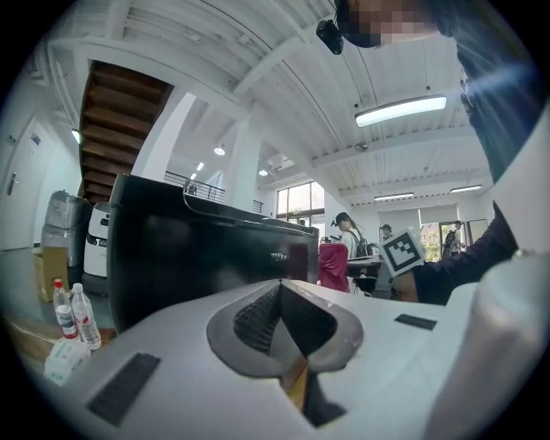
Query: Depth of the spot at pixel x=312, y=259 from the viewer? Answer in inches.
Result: Around 12.1 inches.
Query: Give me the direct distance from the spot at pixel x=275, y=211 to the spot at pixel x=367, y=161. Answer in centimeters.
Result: About 560.8 centimeters apart.
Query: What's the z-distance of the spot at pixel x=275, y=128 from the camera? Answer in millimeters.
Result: Roughly 1680 millimeters.
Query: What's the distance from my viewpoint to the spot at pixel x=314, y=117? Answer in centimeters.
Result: 156.3 centimeters from the camera.
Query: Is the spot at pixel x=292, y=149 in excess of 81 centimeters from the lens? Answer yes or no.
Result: yes
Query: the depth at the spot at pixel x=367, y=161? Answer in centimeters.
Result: Around 234.9 centimeters.
